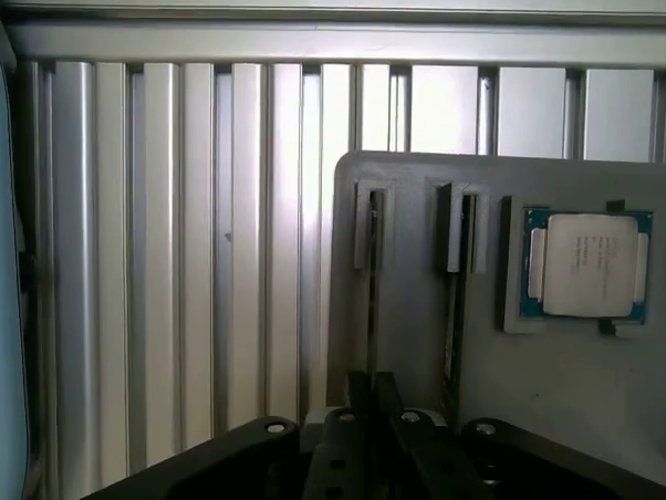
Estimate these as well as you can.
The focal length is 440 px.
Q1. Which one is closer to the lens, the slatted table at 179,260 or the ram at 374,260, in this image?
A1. The ram

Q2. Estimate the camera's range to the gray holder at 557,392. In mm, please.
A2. About 189 millimetres

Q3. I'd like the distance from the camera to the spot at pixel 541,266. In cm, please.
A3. About 17.5 centimetres

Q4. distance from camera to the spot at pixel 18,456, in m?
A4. About 0.166 metres

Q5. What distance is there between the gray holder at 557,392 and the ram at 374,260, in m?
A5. About 0.102 metres

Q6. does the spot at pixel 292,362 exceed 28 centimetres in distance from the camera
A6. No

